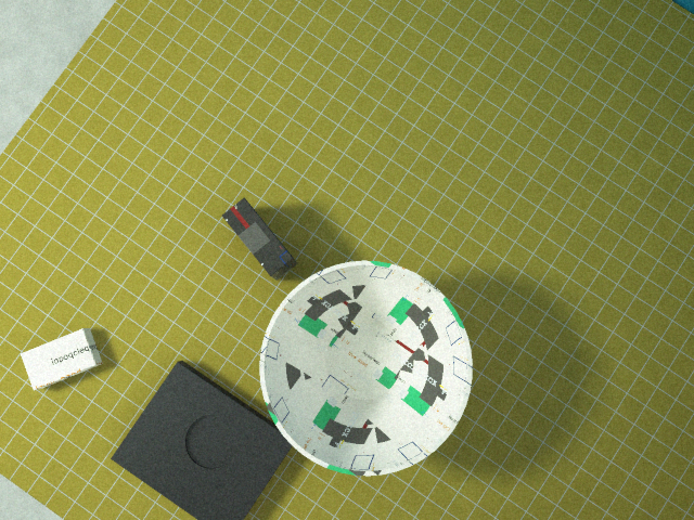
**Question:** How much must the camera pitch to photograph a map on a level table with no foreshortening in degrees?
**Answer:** 6 deg

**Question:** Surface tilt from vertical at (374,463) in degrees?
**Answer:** 17 deg

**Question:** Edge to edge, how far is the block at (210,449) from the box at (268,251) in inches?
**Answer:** 4.7 in

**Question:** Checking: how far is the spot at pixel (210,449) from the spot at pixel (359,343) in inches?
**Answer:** 7.0 in

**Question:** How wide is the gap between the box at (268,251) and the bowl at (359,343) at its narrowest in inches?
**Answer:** 1.4 in

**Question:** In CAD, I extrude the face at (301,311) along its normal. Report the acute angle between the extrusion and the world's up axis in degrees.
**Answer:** 61 deg

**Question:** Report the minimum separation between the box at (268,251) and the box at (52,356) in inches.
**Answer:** 7.0 in

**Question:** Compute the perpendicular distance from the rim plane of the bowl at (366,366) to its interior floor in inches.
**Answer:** 3.4 in

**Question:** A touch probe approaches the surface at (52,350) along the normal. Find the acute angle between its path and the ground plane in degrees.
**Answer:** 90 deg

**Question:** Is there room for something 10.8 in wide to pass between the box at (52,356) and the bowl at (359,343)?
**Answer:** nope

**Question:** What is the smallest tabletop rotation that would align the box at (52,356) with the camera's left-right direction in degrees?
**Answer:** 22 deg

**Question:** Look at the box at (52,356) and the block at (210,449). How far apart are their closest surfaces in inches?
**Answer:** 2.6 in

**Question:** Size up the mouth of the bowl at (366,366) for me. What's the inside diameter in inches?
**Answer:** 7.0 in

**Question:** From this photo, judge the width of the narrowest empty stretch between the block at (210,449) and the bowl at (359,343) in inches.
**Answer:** 1.5 in

